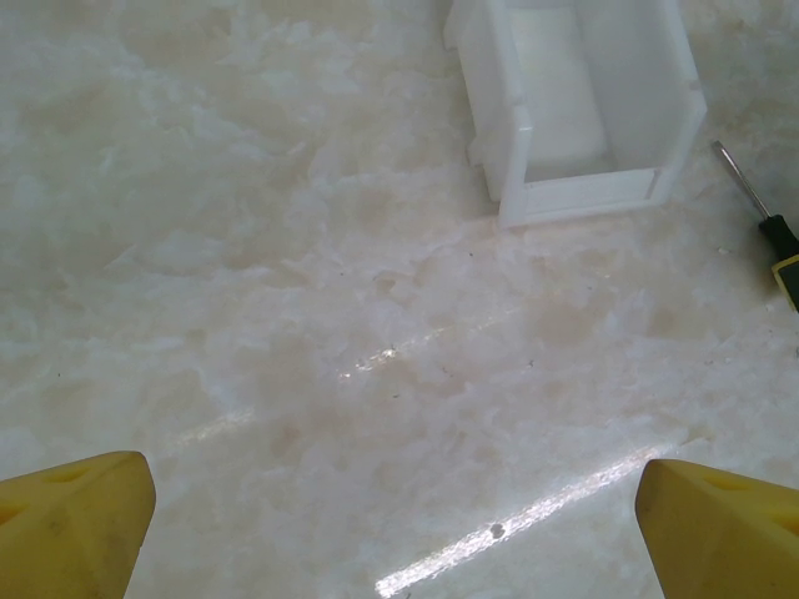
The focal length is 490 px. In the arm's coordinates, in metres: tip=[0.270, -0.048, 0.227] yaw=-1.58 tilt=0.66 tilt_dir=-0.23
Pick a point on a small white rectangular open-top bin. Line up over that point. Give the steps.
Small white rectangular open-top bin: at (581, 194)
Where the gripper would land: (335, 422)
Gap right in the picture ≈ 0.149 m
Gap up in the picture ≈ 0.142 m
Picture right, in the arm's axes = (cos(yaw), sin(yaw)) = (cos(-1.58), sin(-1.58)) = (-0.009, -1.000)
Picture up, in the arm's axes = (-sin(yaw), cos(yaw)) = (1.000, -0.009)
Move = gap right × picture right + gap up × picture up = 0.149 × (-0.009, -1.000) + 0.142 × (1.000, -0.009) = (0.141, -0.150) m
New position = tip + move = (0.270, -0.048) + (0.141, -0.150) = (0.411, -0.198) m
Distance to move = √(0.141² + (-0.150)²) = 0.206 m
Already lined up (within 0.02 m)? 0.206 ≥ 0.02, so no
